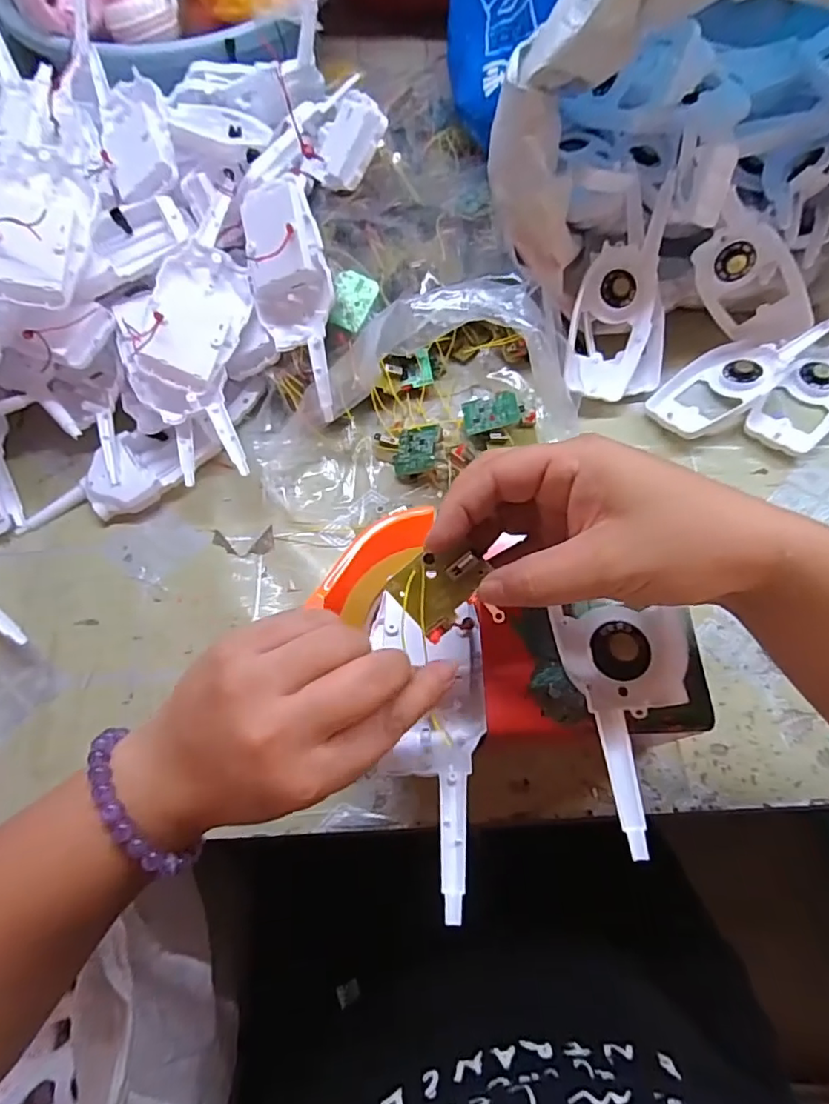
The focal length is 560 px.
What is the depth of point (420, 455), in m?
0.43
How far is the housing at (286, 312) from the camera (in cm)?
40.7
